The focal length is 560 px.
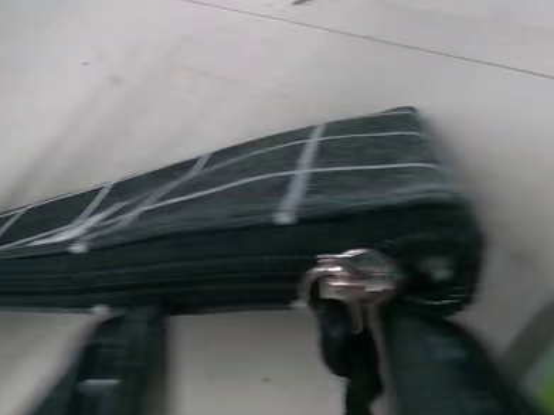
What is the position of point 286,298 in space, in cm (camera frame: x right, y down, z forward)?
(0.2, 1.5, 9.1)

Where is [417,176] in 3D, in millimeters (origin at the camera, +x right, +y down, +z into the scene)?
(23, -5, 98)

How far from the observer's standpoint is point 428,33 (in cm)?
22.2

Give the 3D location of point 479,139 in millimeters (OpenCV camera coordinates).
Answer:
(62, -21, 184)

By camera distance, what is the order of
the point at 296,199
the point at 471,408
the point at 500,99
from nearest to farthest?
the point at 471,408
the point at 296,199
the point at 500,99

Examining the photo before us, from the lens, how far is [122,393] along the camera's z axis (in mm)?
65

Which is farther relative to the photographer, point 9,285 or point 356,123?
point 356,123

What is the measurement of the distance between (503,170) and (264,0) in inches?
5.64

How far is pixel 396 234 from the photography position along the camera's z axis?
87 millimetres

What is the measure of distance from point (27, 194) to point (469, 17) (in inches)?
7.34

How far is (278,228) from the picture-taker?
0.292ft

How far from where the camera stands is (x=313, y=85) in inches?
8.76

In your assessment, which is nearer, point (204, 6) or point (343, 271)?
point (343, 271)

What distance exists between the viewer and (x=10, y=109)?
274 millimetres

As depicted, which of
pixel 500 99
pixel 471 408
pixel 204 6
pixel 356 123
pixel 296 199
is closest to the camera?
pixel 471 408

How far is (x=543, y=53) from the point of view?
199mm

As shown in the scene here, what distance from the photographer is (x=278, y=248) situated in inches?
3.52

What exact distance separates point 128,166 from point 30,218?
0.078 meters

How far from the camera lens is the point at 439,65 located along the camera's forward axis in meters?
0.210

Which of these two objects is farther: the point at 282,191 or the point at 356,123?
the point at 356,123

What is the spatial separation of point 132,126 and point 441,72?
0.123 meters

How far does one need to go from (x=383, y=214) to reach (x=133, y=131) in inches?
6.75
